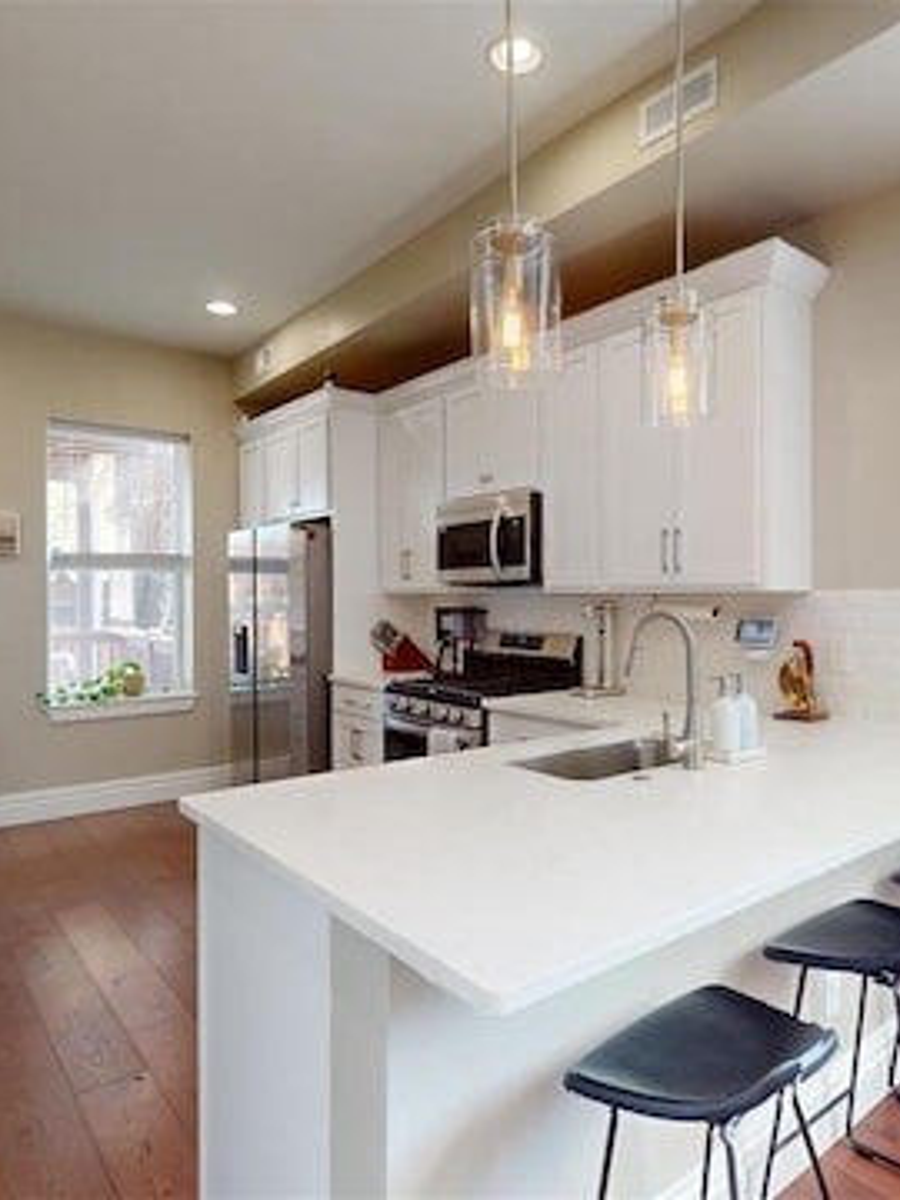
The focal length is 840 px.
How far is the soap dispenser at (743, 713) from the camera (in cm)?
212.1
